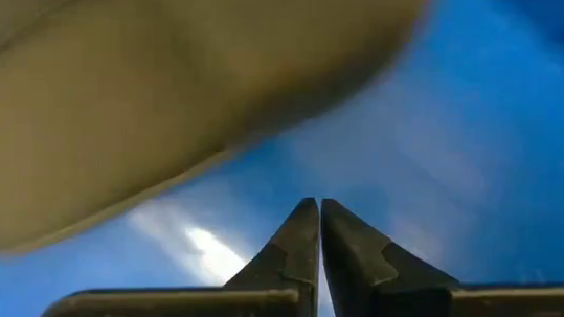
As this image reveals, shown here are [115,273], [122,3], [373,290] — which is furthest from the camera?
[115,273]

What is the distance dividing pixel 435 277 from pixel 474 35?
14.7cm

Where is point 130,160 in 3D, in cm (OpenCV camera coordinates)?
(-6.8, 0.1, 15.4)

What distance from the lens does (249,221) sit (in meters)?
0.166

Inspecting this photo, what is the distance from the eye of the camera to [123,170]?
0.508ft

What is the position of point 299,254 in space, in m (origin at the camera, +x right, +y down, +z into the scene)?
(0.004, 0.019, 0.068)

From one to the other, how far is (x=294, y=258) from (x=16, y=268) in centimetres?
17.0

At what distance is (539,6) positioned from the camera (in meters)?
0.149

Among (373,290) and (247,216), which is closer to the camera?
(373,290)

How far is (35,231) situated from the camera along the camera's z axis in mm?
160

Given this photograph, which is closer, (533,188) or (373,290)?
(373,290)

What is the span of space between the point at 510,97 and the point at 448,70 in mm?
33

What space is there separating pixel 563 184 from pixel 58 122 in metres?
0.237

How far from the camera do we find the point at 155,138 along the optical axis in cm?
15.3

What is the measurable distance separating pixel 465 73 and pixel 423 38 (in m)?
0.027

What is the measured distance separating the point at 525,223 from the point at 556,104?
60 mm

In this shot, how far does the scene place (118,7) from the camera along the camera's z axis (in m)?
0.143

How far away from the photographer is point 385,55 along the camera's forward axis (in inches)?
6.28

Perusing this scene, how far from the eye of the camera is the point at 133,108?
0.494 ft

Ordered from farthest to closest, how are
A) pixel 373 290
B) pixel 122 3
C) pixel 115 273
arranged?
pixel 115 273 > pixel 122 3 > pixel 373 290

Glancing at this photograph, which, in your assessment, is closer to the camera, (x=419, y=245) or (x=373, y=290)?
(x=373, y=290)

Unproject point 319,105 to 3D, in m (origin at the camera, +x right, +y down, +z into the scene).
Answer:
(0.018, -0.026, 0.163)

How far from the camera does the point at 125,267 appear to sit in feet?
0.550
